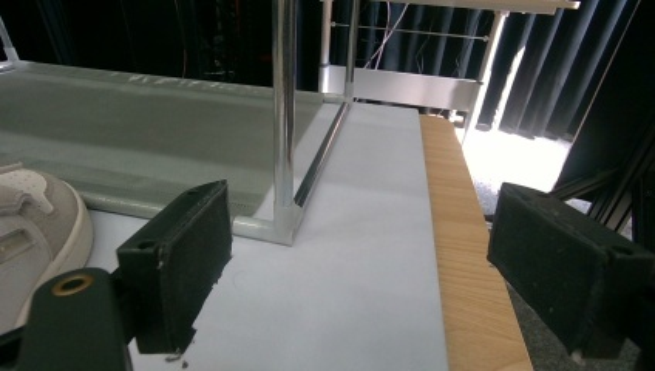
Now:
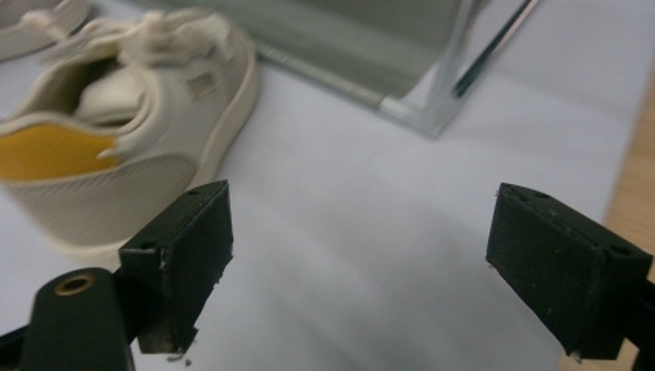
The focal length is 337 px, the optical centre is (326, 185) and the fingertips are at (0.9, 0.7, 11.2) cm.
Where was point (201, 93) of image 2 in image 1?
[10, 254]
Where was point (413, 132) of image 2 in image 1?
[268, 242]
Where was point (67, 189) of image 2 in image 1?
out of view
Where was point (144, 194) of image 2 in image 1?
out of view
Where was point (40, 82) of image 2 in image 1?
out of view
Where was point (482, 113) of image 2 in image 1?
[324, 215]
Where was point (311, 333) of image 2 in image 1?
out of view
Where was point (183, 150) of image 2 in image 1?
out of view
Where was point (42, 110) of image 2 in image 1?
out of view
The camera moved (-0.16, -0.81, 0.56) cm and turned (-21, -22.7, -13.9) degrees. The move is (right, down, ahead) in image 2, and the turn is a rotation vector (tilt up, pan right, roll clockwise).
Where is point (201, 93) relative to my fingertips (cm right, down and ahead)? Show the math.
In image 1: (10, 254)
Lens distortion: small
Corrected for the turn = (10, 254) rotated by (21, 22.7, 13.9) degrees = (203, 79)
Shift in y = 79 - 93 = -14 px
Pixels from centre = 79 - 185 = -106 px
Depth = (focal length * move down - pixels from centre * move ahead) / shift = (337 * (-0.81) - (-106) * 0.56) / (-14) = (-272.97 - (-59.36)) / (-14) = -213.61 / (-14) = 15.3 cm
Right of the camera = (x - centre x) * depth / focal length = (201 - 326) * 15.3 / 337 = -5.7 cm
Down from the camera = (y - centre y) * depth / focal length = (93 - 185) * 15.3 / 337 = -4.2 cm
From the fingertips = (right, down, depth) - fingertips = (-5.7, -4.2, 15.3) - (0.9, 0.7, 11.2) = (-6.6, -4.9, 4.1) cm
Would closing now pinch that exact spot? no
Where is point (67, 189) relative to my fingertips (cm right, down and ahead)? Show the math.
In image 1: out of view, so can't triangulate
Estimated depth ~ 10.4 cm
Right of the camera = (x - centre x) * depth / focal length = (67 - 326) * 10.4 / 337 = -8.0 cm
Down from the camera = (y - centre y) * depth / focal length = (189 - 185) * 10.4 / 337 = 0.1 cm
From the fingertips = (right, down, depth) - fingertips = (-8.0, 0.1, 10.4) - (0.9, 0.7, 11.2) = (-8.9, -0.6, -0.8) cm
Would closing now pinch that exact spot? no
